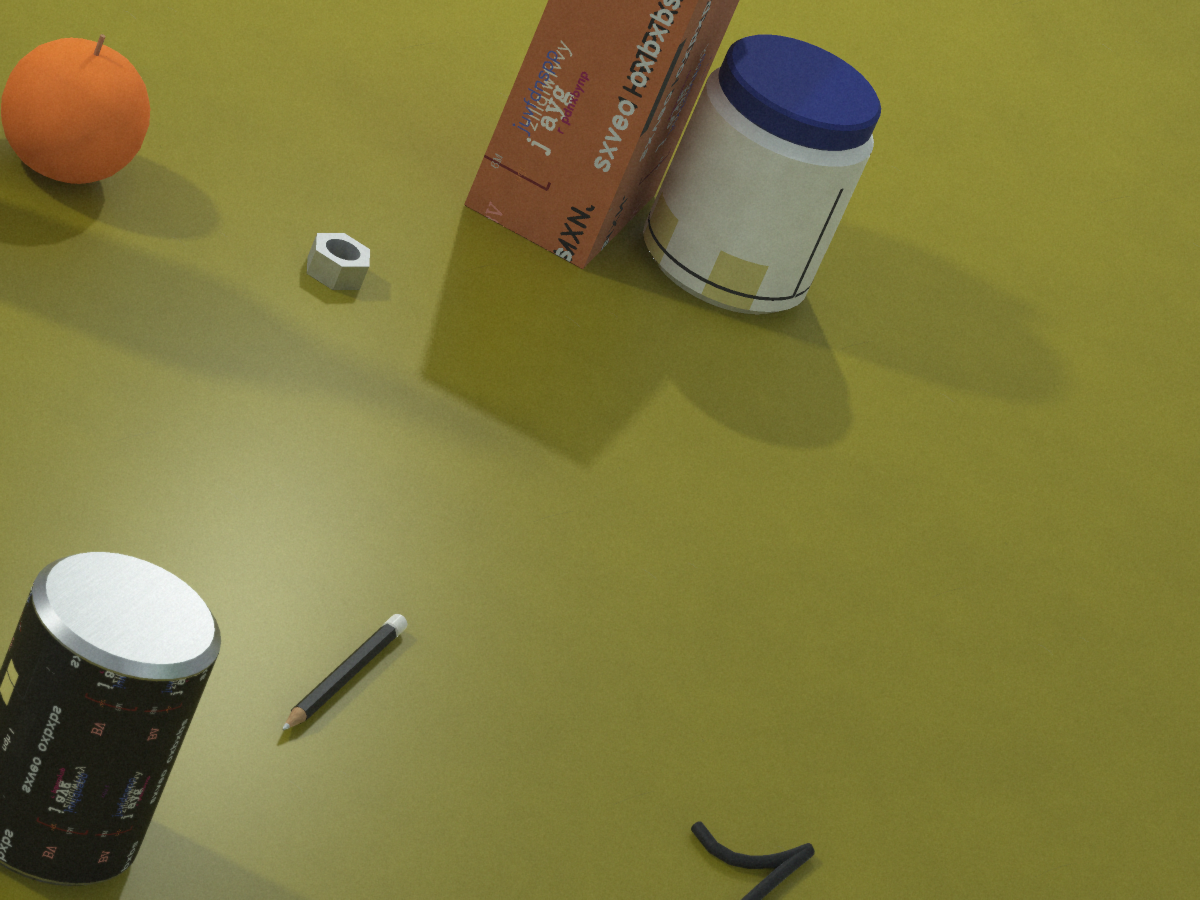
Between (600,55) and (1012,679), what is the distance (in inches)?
13.97

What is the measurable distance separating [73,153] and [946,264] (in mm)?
489

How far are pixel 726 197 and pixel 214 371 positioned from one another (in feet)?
0.973

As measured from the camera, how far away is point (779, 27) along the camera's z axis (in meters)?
2.936

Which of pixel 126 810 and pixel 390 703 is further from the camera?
pixel 390 703

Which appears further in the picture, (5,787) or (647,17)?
(647,17)

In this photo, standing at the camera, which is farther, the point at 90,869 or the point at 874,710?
the point at 874,710

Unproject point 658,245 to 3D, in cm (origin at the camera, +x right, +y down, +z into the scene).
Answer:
(2.8, -9.7, 267.7)

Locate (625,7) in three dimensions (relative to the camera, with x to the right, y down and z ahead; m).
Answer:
(0.012, -0.204, 2.595)

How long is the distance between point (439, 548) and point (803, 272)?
326mm

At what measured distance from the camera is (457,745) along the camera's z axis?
230.9 centimetres

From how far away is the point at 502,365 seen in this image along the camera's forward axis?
256.4 centimetres

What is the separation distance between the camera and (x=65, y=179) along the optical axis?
2540mm

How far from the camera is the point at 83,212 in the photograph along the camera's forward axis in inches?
100.07

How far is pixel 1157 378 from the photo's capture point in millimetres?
2774

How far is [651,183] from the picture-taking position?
271.5cm

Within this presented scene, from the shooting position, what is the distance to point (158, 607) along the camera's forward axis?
211.7 centimetres
